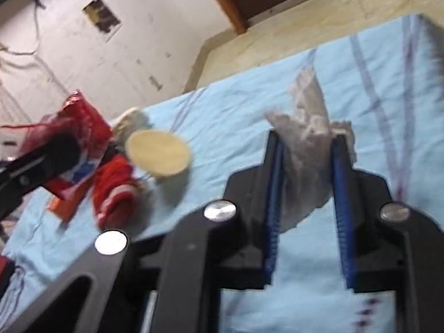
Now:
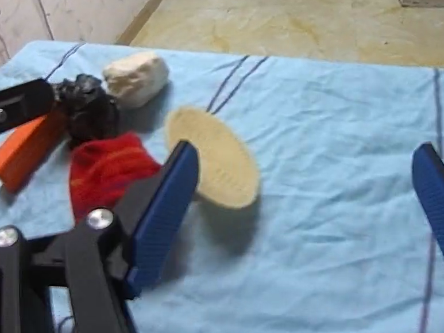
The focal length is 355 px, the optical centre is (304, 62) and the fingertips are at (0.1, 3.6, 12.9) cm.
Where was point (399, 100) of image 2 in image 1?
[280, 80]
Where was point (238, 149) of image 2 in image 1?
[182, 147]
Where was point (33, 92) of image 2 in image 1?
[54, 151]
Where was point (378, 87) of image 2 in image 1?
[268, 76]
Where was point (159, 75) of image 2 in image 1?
[139, 120]
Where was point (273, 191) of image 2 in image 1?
[198, 164]
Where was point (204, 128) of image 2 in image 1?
[149, 140]
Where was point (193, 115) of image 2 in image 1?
[143, 135]
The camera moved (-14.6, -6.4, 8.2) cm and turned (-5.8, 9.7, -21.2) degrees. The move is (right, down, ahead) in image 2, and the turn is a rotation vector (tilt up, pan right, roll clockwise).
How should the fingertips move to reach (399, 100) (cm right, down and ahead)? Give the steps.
Match in image 1: (280, 80)
Lens distortion: small
With the camera's turn undone = (280, 80) rotated by (5.8, -9.7, 21.2) degrees = (221, 23)
Parallax in x = 221 - 399 = -178 px
Pixels from centre = 221 - 304 = -83 px
Depth = (focal length × move right - pixels from centre × move ahead) / parallax = (355 × (-14.6) - (-83) × 8.2) / (-178) = (-5183 - (-680.6)) / (-178) = -4502.4 / (-178) = 25.3 cm
Right of the camera ≈ 7.0 cm
Down from the camera ≈ 2.8 cm
From the fingertips = (right, down, depth) - fingertips = (7.0, 2.8, 25.3) - (0.1, 3.6, 12.9) = (6.9, -0.8, 12.4) cm
Between the fingers? no
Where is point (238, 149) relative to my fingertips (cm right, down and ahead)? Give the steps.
Match in image 1: (182, 147)
Lens distortion: too large to triangulate
Depth by eye ≈ 21.7 cm
Right of the camera ≈ -4.2 cm
Down from the camera ≈ 5.5 cm
From the fingertips = (right, down, depth) - fingertips = (-4.2, 5.5, 21.7) - (0.1, 3.6, 12.9) = (-4.3, 1.9, 8.8) cm
Between the fingers? no
